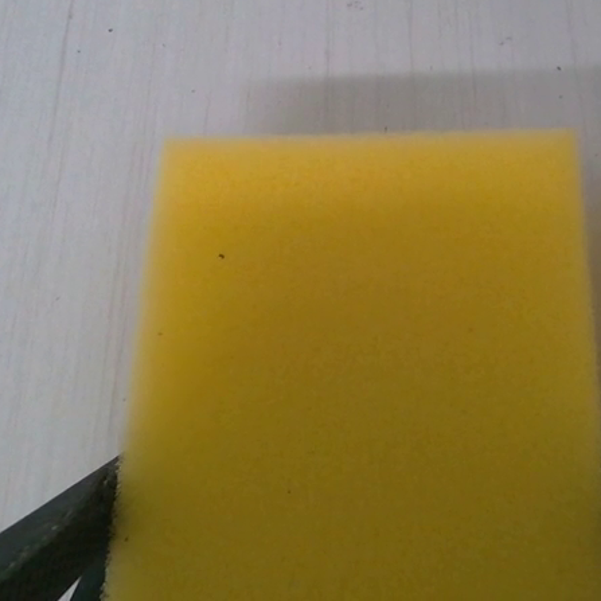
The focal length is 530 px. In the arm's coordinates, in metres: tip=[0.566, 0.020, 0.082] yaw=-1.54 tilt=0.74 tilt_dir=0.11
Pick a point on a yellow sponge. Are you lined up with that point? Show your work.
Yellow sponge: at (366, 420)
Where the gripper would land, going straight down: (363, 471)
Error right in the image ≈ 0.002 m
Error up in the image ≈ 0.008 m
Image right, in the arm's axes = (cos(yaw), sin(yaw)) = (cos(-1.54), sin(-1.54)) = (0.031, -1.000)
Image up, in the arm's axes = (-sin(yaw), cos(yaw)) = (1.000, 0.031)
Move = error right × image right + error up × image up = 0.002 × (0.031, -1.000) + 0.008 × (1.000, 0.031) = (0.008, -0.002) m
Target = tip + move = (0.566, 0.020) + (0.008, -0.002) = (0.574, 0.018) m
Length of the move = √(0.008² + (-0.002)²) = 0.008 m
Lined up (within 0.02 m)? 0.008 < 0.02, so yes
